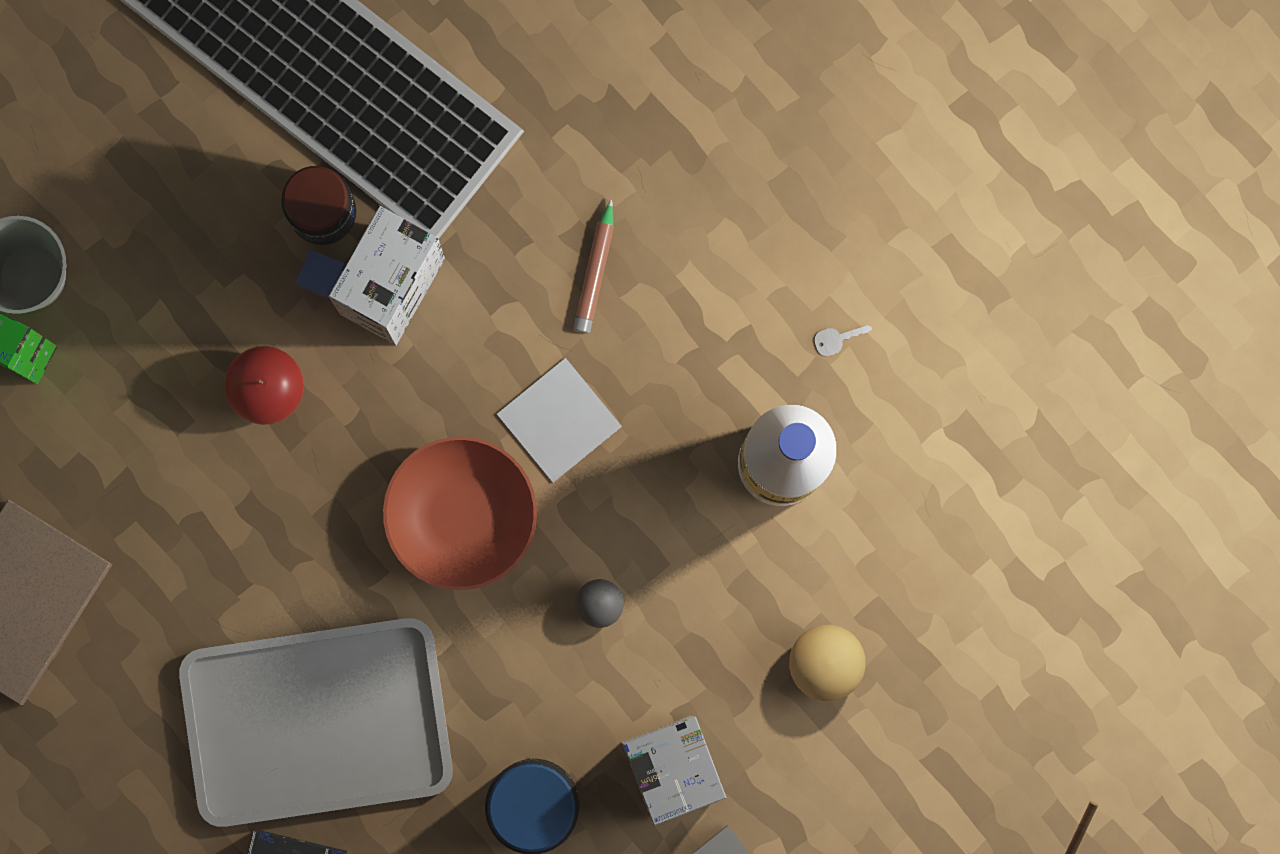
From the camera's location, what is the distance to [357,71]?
11.773 ft

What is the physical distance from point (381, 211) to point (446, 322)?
18.8cm

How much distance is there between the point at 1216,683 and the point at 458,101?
0.84 metres

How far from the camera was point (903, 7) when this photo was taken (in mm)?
3615

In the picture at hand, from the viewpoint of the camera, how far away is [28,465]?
3.58m

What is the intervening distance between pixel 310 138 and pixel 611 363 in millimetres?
332

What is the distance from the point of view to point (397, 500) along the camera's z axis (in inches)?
140.07

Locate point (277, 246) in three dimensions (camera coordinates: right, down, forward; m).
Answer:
(-0.321, -0.160, 3.594)

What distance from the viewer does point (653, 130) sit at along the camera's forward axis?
3.60 metres

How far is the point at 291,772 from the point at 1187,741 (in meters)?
0.79

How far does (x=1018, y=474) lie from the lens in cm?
358.7

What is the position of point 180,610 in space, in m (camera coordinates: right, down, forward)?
(-0.404, 0.161, 3.571)

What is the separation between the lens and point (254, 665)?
3.56 m

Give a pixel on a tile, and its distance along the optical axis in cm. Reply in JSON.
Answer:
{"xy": [559, 420], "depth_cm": 358.3}

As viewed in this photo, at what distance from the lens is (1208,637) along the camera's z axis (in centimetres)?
357.9
